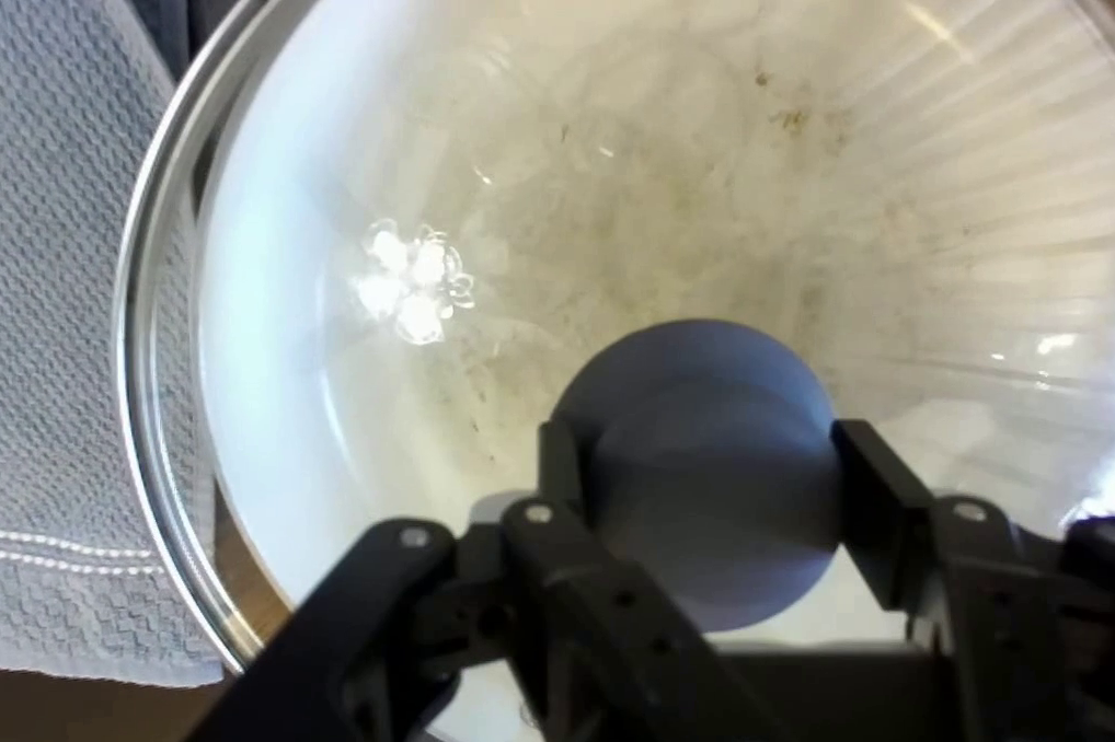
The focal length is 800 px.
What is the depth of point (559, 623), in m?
0.099
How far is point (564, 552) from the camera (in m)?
0.114
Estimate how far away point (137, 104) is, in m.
0.250
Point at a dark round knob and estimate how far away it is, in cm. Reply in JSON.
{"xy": [716, 514], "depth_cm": 14.6}
